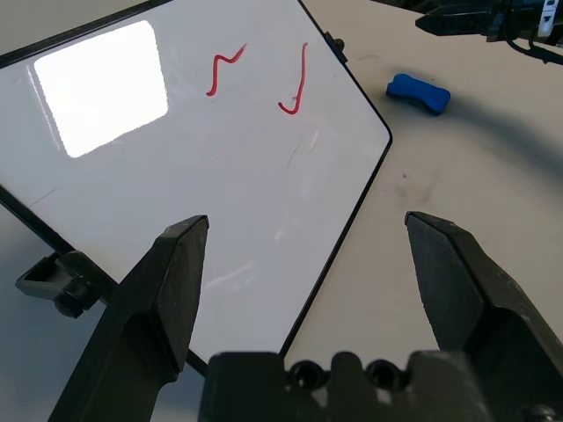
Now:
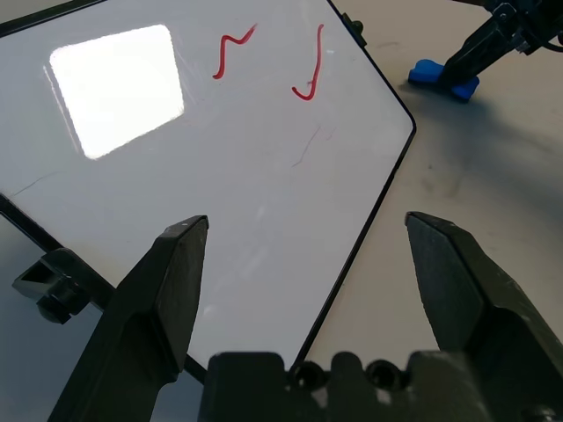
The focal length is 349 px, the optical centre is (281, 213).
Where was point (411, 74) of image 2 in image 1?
[389, 87]
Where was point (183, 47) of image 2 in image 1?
[178, 67]
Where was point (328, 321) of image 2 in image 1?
[311, 318]
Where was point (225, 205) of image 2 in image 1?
[218, 212]
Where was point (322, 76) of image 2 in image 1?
[306, 91]
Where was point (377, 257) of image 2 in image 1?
[356, 259]
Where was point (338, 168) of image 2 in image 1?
[320, 177]
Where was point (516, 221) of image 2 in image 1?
[481, 226]
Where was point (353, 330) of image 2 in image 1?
[334, 325]
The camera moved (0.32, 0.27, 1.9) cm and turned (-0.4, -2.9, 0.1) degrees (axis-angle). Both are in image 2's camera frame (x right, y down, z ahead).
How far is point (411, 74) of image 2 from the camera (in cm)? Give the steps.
Match in image 1: (389, 87)
Lens distortion: small
Corrected for the turn = (389, 87) rotated by (0.4, 2.9, -0.1) degrees = (409, 82)
Disparity in y = 82 - 74 = 8 px, too small to triangulate
Depth by eye ~ 38.4 cm
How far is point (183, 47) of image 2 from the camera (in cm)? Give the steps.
Match in image 1: (178, 67)
Lens distortion: small
Corrected for the turn = (178, 67) rotated by (0.4, 2.9, -0.1) degrees = (196, 66)
Disparity in y = 66 - 47 = 19 px
Pixels from centre = 66 - 213 = -147 px
Depth = (focal length * move down - pixels from centre * move ahead) / disparity = (349 * 0.27 - (-147) * 1.9) / 19 = (94.23 - (-279.3)) / 19 = 373.53 / 19 = 19.7 cm
